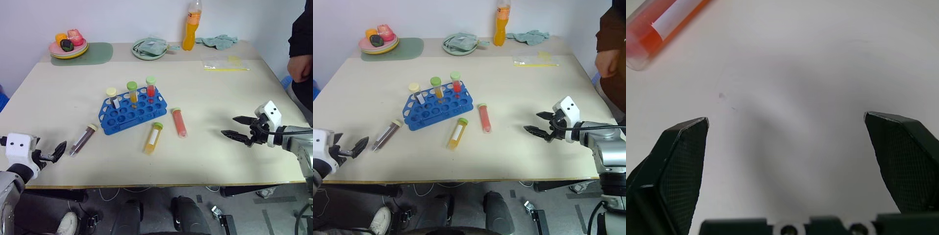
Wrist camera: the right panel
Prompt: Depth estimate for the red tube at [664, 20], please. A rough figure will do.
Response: Looking through the camera, the red tube at [664, 20] is about 17 cm away.

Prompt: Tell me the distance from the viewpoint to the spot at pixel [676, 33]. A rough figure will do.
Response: The depth of the spot at pixel [676, 33] is 19 cm.

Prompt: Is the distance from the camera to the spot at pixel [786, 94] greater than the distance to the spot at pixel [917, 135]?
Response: Yes

